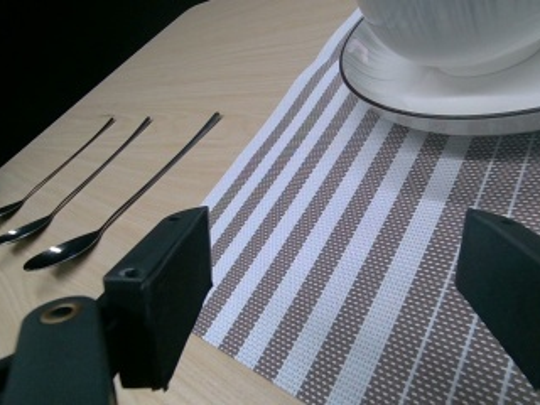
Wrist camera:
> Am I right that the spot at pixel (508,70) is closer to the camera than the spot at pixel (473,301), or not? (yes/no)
No.
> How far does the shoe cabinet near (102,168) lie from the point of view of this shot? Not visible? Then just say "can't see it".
can't see it
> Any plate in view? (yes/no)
Yes.
